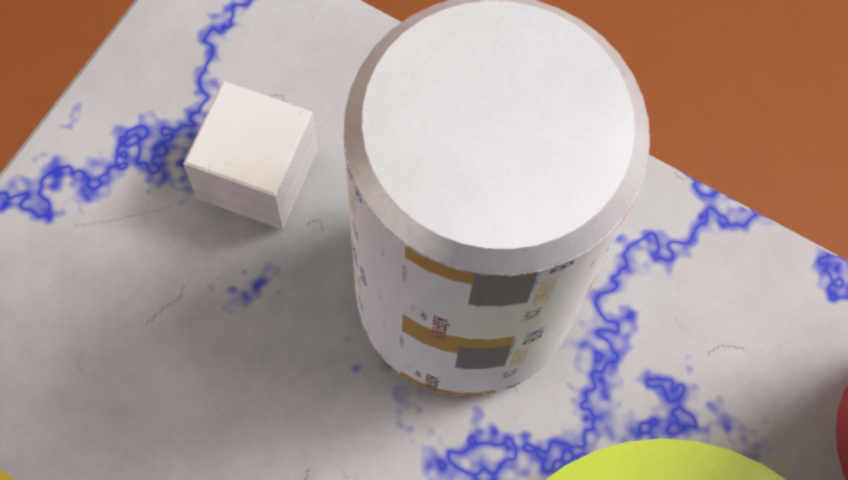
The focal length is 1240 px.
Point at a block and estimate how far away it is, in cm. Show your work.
Location: (252, 154)
Edges: (231, 210), (271, 98)
Apparent size = √((271 - 231)² + (210 - 98)²) = 119 px
Physical size ≈ 3.8 cm
Distance = focal length × physical size / apparent size = 1240 × 3.8 / 119 = 39.6 cm
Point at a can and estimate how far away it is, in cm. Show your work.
Location: (486, 186)
Edges: (348, 198), (634, 198)
Apparent size = 634 - 348 = 286 px
Physical size ≈ 6.2 cm
Distance = focal length × physical size / apparent size = 1240 × 6.2 / 286 = 26.9 cm
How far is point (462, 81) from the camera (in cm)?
26.7
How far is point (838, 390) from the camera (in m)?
0.372
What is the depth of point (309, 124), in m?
0.369
